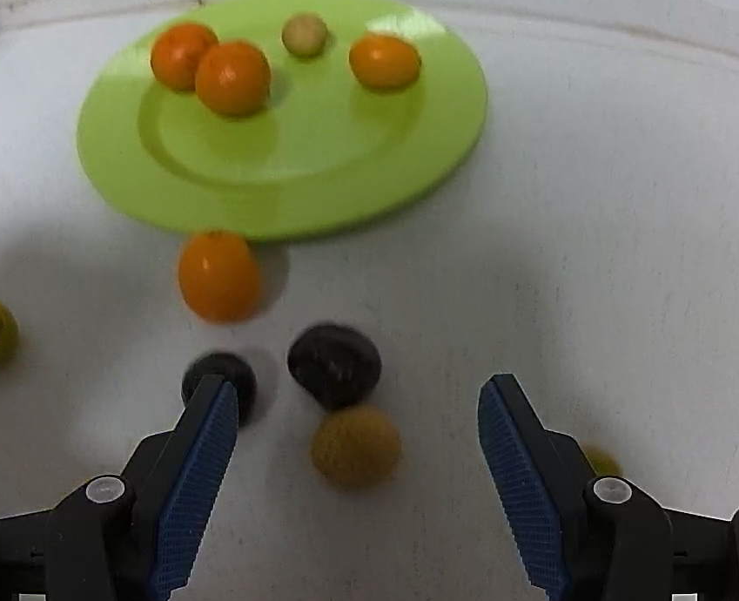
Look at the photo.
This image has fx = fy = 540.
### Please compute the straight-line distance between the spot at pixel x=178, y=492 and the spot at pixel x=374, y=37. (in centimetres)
24.5

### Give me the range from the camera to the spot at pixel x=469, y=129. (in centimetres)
23.5

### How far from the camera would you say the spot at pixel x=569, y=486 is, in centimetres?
8.1

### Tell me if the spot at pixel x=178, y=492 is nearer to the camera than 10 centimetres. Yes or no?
Yes

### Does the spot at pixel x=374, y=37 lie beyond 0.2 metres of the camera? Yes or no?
Yes

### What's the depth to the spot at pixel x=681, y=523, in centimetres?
7.3

